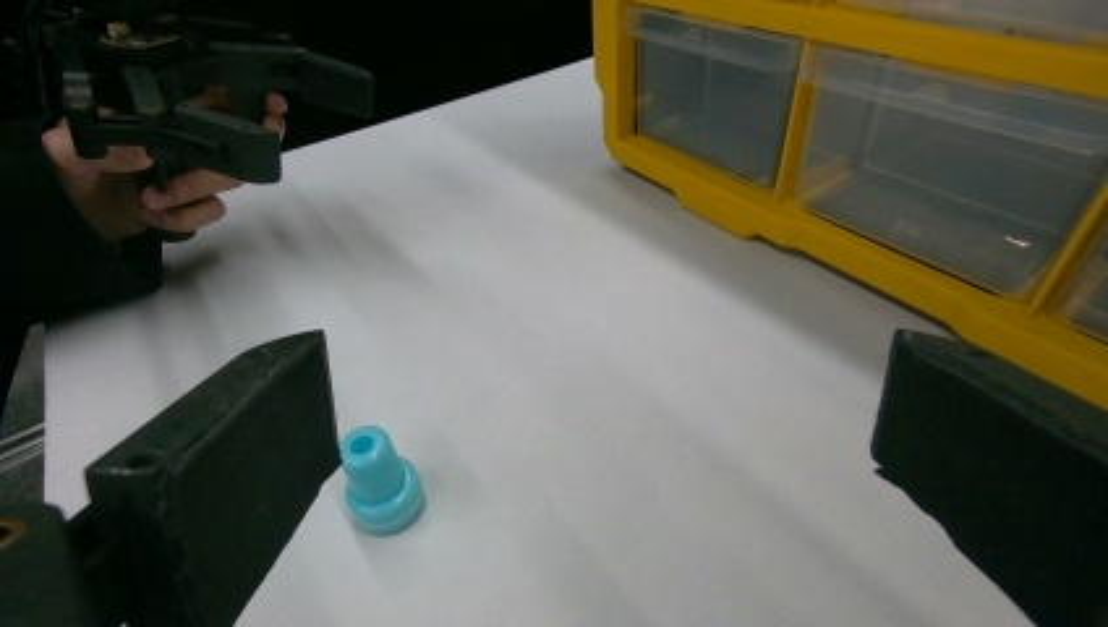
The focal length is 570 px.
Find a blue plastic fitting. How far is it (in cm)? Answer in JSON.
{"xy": [385, 500], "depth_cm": 19.4}
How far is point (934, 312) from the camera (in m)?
0.247
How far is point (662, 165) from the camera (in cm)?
35.0
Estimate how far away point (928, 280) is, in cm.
24.5
